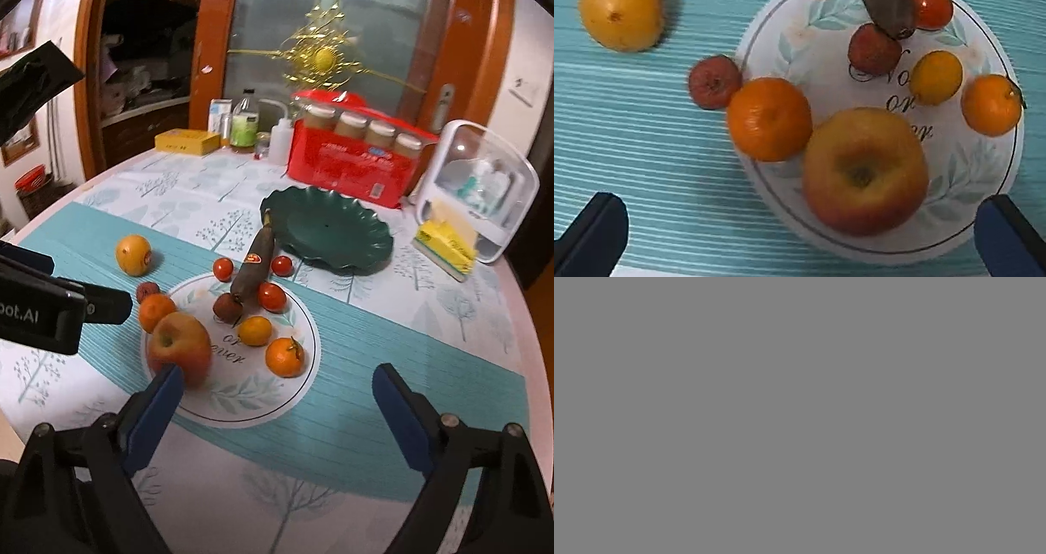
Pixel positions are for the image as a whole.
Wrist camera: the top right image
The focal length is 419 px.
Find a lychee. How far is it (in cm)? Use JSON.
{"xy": [872, 50], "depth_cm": 24.7}
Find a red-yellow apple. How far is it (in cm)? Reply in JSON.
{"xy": [863, 171], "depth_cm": 19.5}
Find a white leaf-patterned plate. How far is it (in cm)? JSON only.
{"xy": [968, 197], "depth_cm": 24.6}
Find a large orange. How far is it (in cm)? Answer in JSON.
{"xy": [621, 7], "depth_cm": 21.7}
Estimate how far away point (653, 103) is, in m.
0.245
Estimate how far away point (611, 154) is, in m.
0.230
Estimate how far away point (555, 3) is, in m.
0.260
